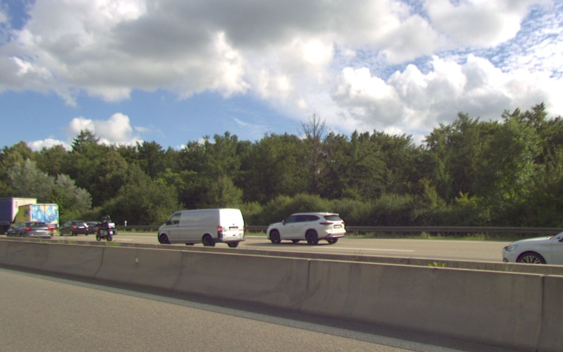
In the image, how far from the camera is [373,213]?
40233mm

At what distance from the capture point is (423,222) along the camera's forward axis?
1448 inches

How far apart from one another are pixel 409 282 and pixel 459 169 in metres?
58.8

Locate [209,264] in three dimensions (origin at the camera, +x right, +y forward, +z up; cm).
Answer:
(-135, 941, -164)

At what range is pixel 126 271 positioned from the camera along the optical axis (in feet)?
37.9

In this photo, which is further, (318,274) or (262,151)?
(262,151)

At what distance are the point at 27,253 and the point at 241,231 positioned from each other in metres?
9.98

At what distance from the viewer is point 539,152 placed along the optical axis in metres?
34.0

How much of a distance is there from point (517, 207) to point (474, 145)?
110 ft

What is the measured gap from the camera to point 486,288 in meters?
5.54

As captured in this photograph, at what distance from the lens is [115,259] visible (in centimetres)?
1203

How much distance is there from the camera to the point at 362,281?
6.81 m

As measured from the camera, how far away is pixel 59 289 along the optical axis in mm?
11127

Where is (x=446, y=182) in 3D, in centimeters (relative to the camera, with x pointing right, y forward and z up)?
(2014, 5895, -76)

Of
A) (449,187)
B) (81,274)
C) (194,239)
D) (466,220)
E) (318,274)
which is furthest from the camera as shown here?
(449,187)

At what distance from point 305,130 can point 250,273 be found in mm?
64969

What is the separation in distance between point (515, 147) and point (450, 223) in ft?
23.7

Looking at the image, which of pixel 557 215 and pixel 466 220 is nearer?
pixel 557 215

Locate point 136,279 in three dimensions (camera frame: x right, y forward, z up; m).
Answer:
(-3.20, 11.05, -2.24)

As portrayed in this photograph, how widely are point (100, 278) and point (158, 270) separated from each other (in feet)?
7.63

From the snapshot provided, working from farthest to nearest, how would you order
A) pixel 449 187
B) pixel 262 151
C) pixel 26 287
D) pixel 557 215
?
pixel 262 151, pixel 449 187, pixel 557 215, pixel 26 287

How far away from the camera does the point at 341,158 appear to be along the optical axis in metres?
60.9

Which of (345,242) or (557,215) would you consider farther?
(557,215)
